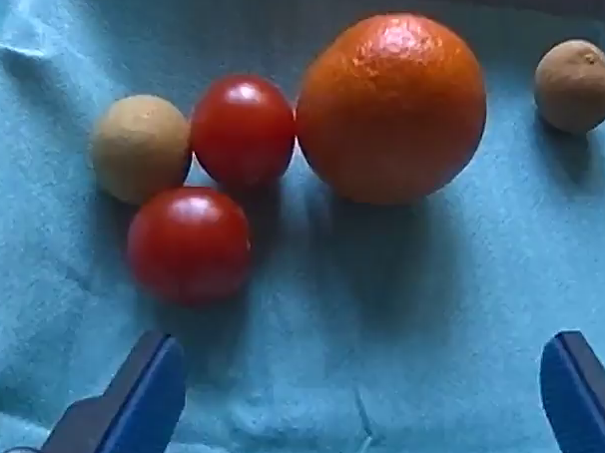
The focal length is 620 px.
Operator: which is longer irl, the tomato seen at (190, 245) or the orange seen at (395, 97)
(1) the orange (2) the tomato
Robot: (1) the orange
Operator: Someone wants to drag the tomato seen at (190, 245) to the orange seen at (395, 97). Do they drag it right or left in the picture?
(1) right (2) left
Robot: (1) right
Operator: Is the orange seen at (395, 97) positioned on the right or on the left of the small tan fruit seen at (140, 151), as seen in the image?
(1) left (2) right
Robot: (2) right
